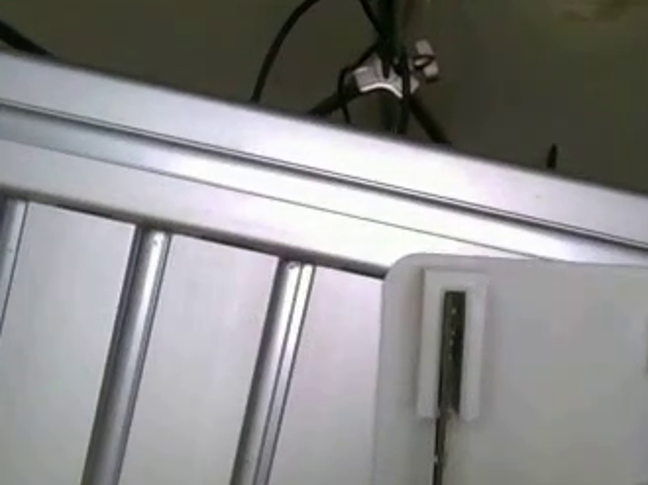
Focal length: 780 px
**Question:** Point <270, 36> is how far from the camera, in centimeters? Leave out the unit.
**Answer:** 108.9

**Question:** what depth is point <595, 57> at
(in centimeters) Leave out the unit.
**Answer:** 105.8

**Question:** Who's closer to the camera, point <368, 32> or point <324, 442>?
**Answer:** point <324, 442>

